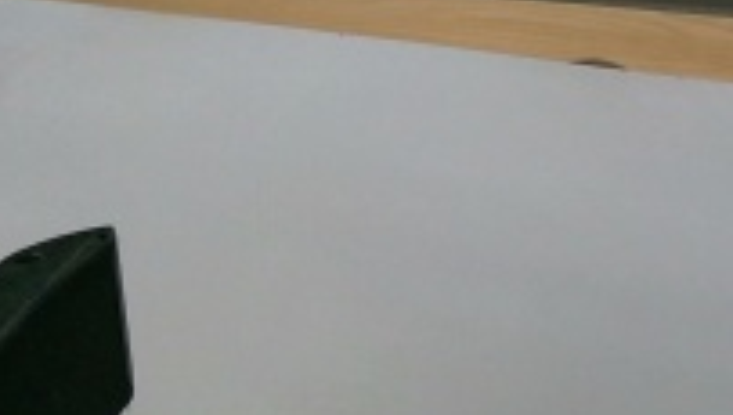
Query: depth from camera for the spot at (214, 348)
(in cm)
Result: 31.1
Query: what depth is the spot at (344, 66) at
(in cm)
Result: 45.2
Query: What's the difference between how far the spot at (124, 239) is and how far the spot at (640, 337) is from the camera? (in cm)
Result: 10.0
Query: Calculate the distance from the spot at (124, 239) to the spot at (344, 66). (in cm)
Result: 15.9
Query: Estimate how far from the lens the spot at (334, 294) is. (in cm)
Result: 32.0
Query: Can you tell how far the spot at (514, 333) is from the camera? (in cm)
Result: 28.7
